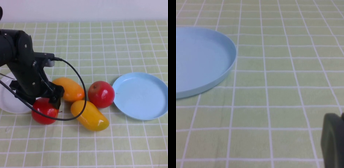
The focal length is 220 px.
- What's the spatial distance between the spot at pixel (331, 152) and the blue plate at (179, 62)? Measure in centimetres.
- 35.1 centimetres
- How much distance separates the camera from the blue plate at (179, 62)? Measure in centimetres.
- 40.0 centimetres
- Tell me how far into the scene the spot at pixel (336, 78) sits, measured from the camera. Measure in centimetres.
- 38.0 centimetres
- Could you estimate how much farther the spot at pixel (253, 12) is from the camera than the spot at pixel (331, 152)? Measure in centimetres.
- 46.5 centimetres
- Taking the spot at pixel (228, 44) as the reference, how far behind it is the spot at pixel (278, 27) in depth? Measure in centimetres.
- 8.3 centimetres
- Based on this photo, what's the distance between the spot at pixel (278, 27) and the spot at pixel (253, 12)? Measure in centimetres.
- 9.7 centimetres
